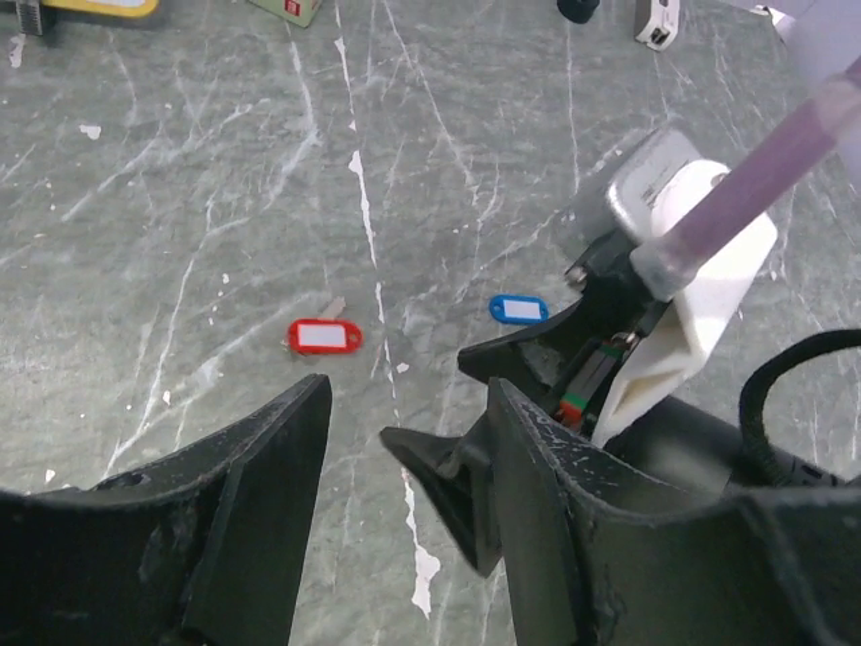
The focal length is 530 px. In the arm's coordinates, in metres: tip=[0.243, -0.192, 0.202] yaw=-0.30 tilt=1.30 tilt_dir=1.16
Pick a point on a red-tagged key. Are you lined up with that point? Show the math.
Red-tagged key: pixel (310, 335)
Spot straight below the gripper: (326, 479)
Offset right in the picture ≈ -0.019 m
Offset up in the picture ≈ 0.087 m
Picture right, in the arm's axes = (cos(yaw), sin(yaw)) = (cos(-0.30), sin(-0.30)) = (0.955, -0.296)
Picture up, in the arm's axes = (-sin(yaw), cos(yaw)) = (0.296, 0.955)
Move = offset right × picture right + offset up × picture up = -0.019 × (0.955, -0.296) + 0.087 × (0.296, 0.955) = (0.008, 0.089) m
New position = tip + move = (0.243, -0.192) + (0.008, 0.089) = (0.251, -0.103) m
Length of the move = √(0.008² + 0.089²) = 0.089 m
Lined up (within 0.02 m)? 0.089 ≥ 0.02, so no
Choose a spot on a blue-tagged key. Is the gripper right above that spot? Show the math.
Blue-tagged key: pixel (513, 310)
Spot straight below the gripper: (326, 479)
Offset right in the picture ≈ 0.129 m
Offset up in the picture ≈ 0.129 m
Picture right, in the arm's axes = (cos(yaw), sin(yaw)) = (cos(-0.30), sin(-0.30)) = (0.955, -0.296)
Picture up, in the arm's axes = (-sin(yaw), cos(yaw)) = (0.296, 0.955)
Move = offset right × picture right + offset up × picture up = 0.129 × (0.955, -0.296) + 0.129 × (0.296, 0.955) = (0.161, 0.085) m
New position = tip + move = (0.243, -0.192) + (0.161, 0.085) = (0.404, -0.107) m
Length of the move = √(0.161² + 0.085²) = 0.182 m
Lined up (within 0.02 m)? 0.182 ≥ 0.02, so no
